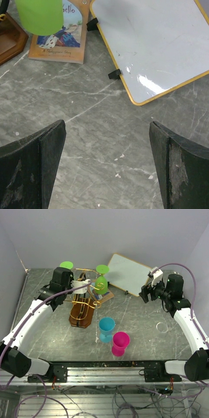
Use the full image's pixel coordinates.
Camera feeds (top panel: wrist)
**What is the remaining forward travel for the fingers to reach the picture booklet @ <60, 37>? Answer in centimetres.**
31.3 centimetres

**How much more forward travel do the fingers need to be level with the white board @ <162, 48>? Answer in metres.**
0.242 metres

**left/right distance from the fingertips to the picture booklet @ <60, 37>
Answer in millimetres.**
130 millimetres to the left

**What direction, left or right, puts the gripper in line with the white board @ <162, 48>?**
Right

